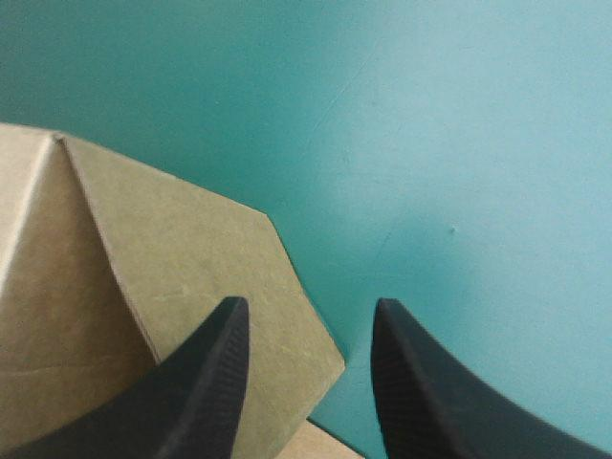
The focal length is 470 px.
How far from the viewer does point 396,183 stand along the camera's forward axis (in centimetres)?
28.1

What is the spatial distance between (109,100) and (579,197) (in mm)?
300

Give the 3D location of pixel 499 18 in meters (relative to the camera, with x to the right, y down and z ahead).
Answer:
(0.111, -0.108, 0.271)

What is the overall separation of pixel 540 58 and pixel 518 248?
10.6 centimetres

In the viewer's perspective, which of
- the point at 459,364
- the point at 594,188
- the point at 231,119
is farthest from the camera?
the point at 231,119

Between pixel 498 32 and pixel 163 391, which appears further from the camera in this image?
pixel 498 32

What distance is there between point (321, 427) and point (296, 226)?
121 mm

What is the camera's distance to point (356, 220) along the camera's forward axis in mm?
285

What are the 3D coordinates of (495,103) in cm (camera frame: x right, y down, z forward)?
(10.8, -5.9, 27.1)

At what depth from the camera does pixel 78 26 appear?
336 mm

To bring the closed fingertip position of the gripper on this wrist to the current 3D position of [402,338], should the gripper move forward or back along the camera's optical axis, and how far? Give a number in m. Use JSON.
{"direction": "back", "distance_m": 0.026}

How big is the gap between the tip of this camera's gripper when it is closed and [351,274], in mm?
165

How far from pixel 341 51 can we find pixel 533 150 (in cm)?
12.6

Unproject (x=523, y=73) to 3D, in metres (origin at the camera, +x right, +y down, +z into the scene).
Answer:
(0.123, -0.075, 0.268)

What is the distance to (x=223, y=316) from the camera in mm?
105

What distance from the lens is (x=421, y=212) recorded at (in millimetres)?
277

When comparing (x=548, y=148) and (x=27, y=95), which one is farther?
(x=27, y=95)

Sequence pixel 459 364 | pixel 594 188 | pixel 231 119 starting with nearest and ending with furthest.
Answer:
pixel 459 364 < pixel 594 188 < pixel 231 119

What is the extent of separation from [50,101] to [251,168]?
15.8 centimetres

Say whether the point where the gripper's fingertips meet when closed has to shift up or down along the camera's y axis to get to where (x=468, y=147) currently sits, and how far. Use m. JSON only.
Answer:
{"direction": "up", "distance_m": 0.067}

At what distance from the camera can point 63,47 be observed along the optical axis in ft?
1.109

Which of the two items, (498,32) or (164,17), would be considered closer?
(498,32)

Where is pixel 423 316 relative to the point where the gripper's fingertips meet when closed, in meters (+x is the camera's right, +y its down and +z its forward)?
(0.067, 0.031, 0.152)

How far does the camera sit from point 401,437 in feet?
0.306

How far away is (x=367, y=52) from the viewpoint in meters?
0.289

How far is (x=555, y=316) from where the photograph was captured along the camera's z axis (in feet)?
0.851

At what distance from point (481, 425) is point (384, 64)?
24.8 centimetres
